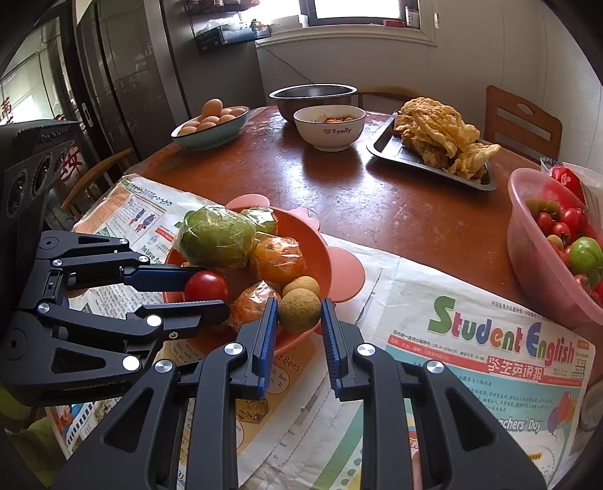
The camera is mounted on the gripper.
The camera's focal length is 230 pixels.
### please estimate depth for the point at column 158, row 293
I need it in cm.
19.5 cm

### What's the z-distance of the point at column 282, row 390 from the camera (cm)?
13.2 cm

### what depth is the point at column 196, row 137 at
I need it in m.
0.378 m

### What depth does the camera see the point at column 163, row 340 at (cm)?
9.4 cm

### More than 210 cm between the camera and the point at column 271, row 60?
No

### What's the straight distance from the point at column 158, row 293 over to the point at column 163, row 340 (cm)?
12.3 cm

